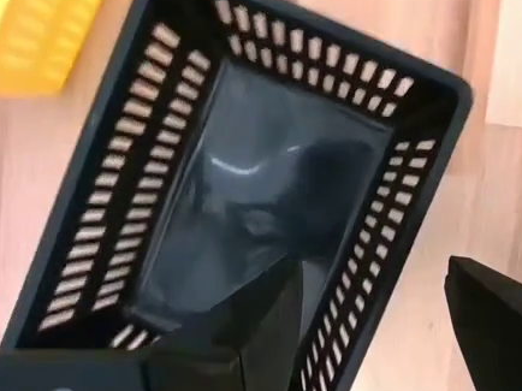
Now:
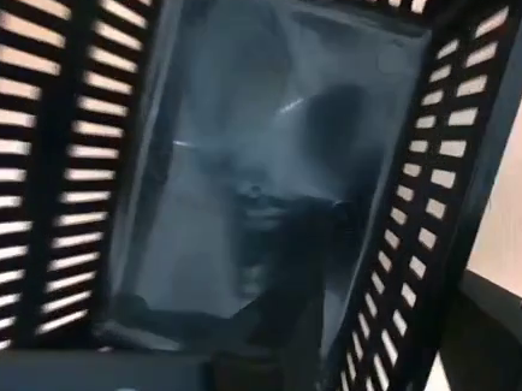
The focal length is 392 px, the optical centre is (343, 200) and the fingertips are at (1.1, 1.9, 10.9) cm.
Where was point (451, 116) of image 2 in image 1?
[404, 177]
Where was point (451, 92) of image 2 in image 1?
[405, 164]
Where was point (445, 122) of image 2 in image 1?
[401, 180]
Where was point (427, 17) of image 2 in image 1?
[392, 120]
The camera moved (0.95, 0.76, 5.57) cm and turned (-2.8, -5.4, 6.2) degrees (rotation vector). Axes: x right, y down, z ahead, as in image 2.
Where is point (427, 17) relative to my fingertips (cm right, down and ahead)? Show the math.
In image 1: (392, 120)
Lens distortion: small
Without the rotation = (392, 120) rotated by (2.8, 5.4, -6.2) degrees = (421, 91)
Shift in y = 91 − 17 = 74 px
Pixels from centre = 91 − 200 = -109 px
Depth = (focal length × move down − pixels from centre × move ahead) ÷ shift = (392 × 0.76 − (-109) × 5.57) ÷ 74 = (297.92 − (-607.13)) ÷ 74 = 905.05 ÷ 74 = 12.2 cm
Right of the camera = (x − centre x) × depth ÷ focal length = (427 − 343) × 12.2 ÷ 392 = 2.6 cm
Down from the camera = (y − centre y) × depth ÷ focal length = (17 − 200) × 12.2 ÷ 392 = -5.7 cm
From the fingertips = (right, down, depth) − fingertips = (2.6, -5.7, 12.2) − (1.1, 1.9, 10.9) = (1.5, -7.6, 1.3) cm
Between the fingers? no
